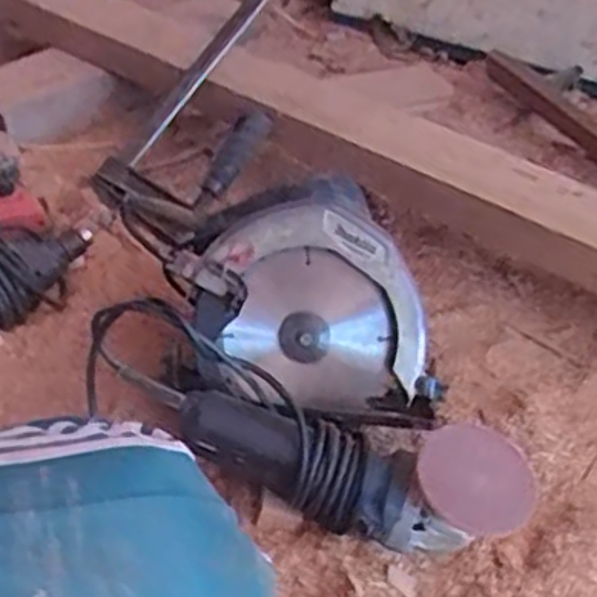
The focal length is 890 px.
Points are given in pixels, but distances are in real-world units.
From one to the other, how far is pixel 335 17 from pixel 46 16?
1.603ft

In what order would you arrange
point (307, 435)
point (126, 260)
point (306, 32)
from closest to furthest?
point (307, 435), point (126, 260), point (306, 32)

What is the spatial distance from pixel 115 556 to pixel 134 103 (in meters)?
0.93

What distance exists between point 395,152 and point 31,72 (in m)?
0.50

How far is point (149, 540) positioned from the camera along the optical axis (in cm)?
34.2

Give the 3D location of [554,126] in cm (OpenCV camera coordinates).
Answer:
(34.2, -22.7, 124.6)

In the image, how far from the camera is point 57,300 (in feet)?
3.03

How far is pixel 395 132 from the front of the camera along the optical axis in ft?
3.28

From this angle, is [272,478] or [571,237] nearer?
[272,478]

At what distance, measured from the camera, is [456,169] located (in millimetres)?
948

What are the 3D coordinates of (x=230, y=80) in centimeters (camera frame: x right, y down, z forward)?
(-8.1, -25.4, 108.8)

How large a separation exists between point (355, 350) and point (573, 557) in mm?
263

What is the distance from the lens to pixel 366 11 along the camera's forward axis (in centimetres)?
148.0

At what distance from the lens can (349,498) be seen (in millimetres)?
722

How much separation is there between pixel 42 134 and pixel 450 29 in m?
0.67

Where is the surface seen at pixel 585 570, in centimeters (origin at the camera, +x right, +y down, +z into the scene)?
(23.3, 22.1, 71.5)

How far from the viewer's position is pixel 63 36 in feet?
4.04

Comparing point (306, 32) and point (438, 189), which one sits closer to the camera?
point (438, 189)

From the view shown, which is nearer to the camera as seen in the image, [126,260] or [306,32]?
[126,260]

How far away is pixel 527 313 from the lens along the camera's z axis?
0.97m

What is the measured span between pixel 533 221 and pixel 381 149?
0.18 m

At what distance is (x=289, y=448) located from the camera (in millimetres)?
708

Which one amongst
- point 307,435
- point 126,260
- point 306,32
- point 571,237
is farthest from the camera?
point 306,32
